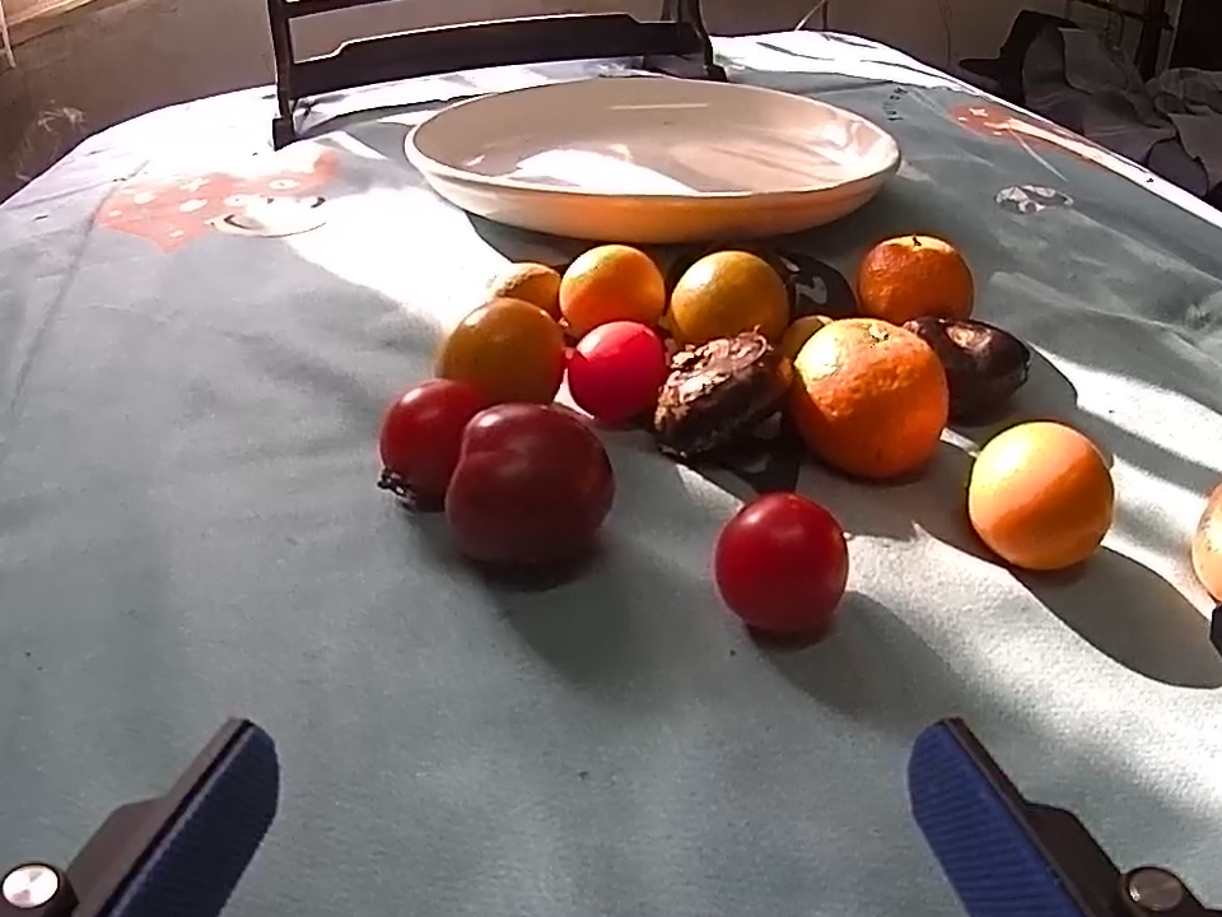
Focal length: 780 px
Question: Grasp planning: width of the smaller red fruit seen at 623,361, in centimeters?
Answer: About 2.9cm.

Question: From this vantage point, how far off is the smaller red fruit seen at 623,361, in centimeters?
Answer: About 22.3cm.

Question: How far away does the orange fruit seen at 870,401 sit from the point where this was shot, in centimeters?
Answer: About 19.3cm.

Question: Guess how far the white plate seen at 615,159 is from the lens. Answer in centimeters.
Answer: About 40.9cm.

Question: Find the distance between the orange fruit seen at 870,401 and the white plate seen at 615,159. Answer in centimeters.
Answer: About 27.7cm.

